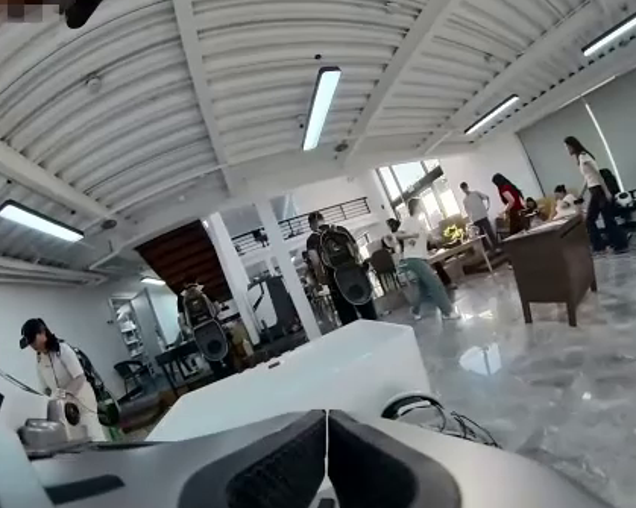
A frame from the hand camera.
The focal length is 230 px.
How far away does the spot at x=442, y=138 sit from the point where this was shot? roughly 153.3in
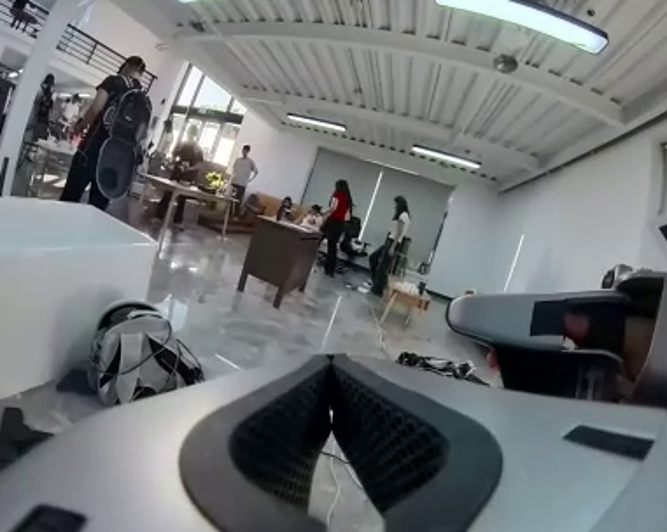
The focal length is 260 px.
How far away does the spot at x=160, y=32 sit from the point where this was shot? roughly 91.3in
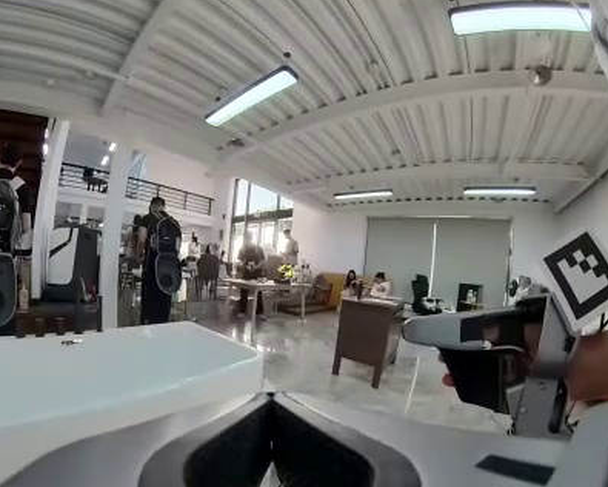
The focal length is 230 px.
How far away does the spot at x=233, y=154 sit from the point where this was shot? roughly 138.6in
